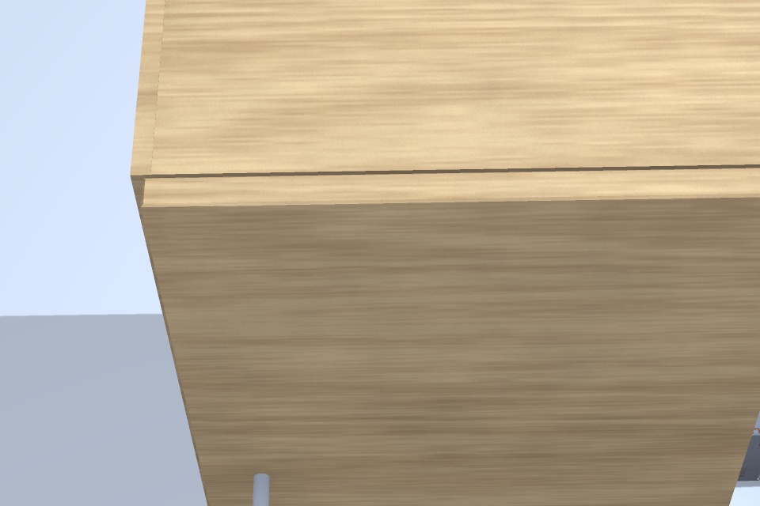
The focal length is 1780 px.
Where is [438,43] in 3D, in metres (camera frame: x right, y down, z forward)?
(0.024, -0.086, 0.730)

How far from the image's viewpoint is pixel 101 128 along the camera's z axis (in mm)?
1430

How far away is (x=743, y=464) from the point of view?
1.221 metres

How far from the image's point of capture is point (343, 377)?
31.47 inches

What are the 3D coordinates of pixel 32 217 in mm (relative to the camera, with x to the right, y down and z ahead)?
(-270, -28, 1383)

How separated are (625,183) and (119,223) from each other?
0.750 meters

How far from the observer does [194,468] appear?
4.127ft

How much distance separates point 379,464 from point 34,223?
58.8cm

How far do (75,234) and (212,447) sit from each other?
550 millimetres

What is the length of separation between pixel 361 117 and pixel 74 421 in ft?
2.084

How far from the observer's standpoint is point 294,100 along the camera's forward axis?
71.5 centimetres

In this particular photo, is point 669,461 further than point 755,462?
No

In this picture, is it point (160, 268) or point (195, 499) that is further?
point (195, 499)

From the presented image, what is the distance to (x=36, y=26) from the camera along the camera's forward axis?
1.492 m

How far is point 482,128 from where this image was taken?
0.705 meters

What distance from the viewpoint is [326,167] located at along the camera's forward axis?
27.40 inches

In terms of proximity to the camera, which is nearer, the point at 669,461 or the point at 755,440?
the point at 669,461

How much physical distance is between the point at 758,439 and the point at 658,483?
323mm

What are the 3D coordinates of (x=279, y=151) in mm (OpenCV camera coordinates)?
(-40, -40, 701)

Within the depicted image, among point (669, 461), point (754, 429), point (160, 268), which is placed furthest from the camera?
point (754, 429)

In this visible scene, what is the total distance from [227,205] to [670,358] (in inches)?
8.74

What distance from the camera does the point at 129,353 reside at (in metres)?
1.312

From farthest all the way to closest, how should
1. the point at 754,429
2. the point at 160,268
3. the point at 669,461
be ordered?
the point at 754,429 > the point at 669,461 > the point at 160,268
